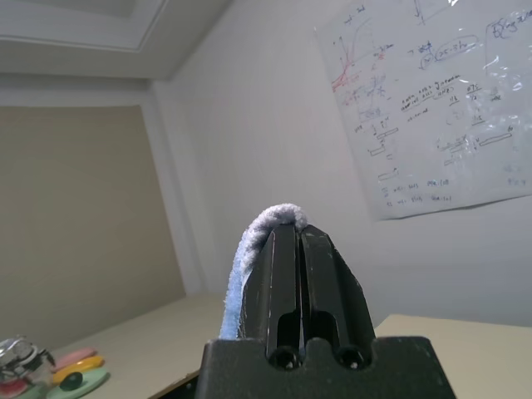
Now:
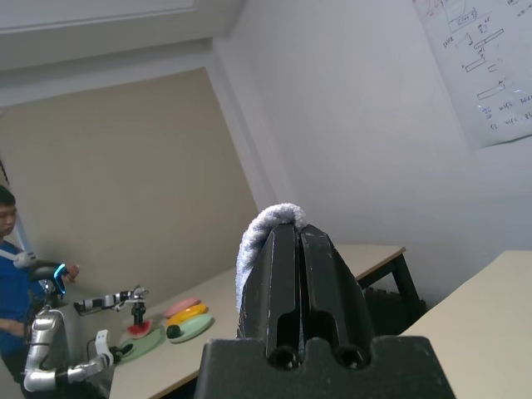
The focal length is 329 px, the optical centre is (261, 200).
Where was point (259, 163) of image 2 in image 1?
[183, 208]
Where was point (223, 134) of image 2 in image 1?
[149, 174]
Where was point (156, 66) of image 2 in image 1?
[88, 97]
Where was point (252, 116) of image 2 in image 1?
[181, 161]
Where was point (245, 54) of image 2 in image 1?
[183, 102]
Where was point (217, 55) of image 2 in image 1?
[155, 97]
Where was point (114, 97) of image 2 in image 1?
[34, 119]
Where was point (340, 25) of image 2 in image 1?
[273, 95]
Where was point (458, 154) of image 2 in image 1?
[361, 223]
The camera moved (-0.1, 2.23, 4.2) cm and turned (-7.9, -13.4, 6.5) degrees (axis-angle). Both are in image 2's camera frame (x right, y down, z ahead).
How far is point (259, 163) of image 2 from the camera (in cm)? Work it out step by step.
Match in image 1: (183, 208)
Lens distortion: small
Without the rotation = (183, 208) rotated by (7.9, 13.4, -6.5) degrees = (260, 167)
Parallax in y = 167 − 163 = 4 px, too small to triangulate
Depth by eye ≈ 238.8 cm
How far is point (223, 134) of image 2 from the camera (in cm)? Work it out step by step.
Match in image 1: (149, 174)
Lens distortion: small
Without the rotation = (149, 174) rotated by (7.9, 13.4, -6.5) degrees = (224, 138)
Parallax in y = 138 − 134 = 4 px, too small to triangulate
Depth by eye ≈ 229.7 cm
